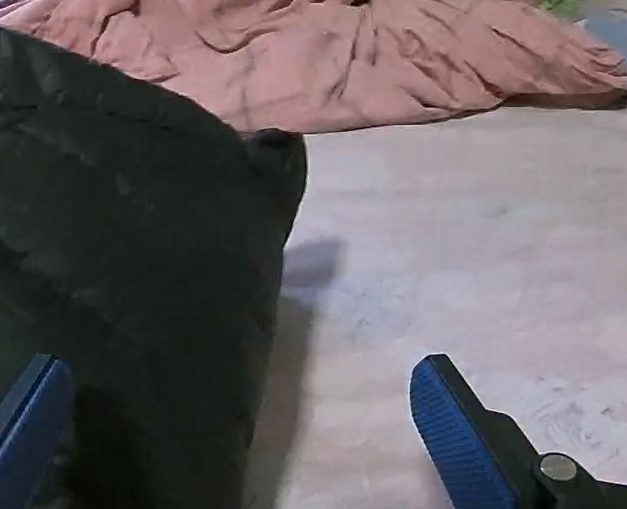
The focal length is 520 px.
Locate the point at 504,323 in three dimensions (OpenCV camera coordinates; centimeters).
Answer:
(11.3, 4.1, 28.8)

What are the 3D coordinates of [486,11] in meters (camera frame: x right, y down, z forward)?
(0.222, -0.291, 0.563)

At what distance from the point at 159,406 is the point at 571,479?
10.9cm

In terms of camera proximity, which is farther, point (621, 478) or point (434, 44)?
point (434, 44)

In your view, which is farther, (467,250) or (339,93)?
(339,93)

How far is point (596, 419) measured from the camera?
0.718ft

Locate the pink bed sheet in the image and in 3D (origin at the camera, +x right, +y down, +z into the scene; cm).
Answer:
(497,260), at (12.7, 0.5, 34.2)

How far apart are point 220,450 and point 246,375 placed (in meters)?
0.030

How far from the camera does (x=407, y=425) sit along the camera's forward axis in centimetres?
23.2

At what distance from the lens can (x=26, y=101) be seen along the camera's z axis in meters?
0.157

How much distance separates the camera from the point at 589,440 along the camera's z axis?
0.687ft

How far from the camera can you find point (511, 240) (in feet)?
1.190

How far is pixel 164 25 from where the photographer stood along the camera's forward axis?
67.6 centimetres

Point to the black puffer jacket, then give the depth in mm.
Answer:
(7, 260), 130 mm

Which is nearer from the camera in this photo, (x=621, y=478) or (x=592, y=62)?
(x=621, y=478)

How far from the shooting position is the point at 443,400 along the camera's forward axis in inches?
4.01

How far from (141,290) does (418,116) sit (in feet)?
1.522

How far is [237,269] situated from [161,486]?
0.083 meters

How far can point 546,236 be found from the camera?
36.5cm
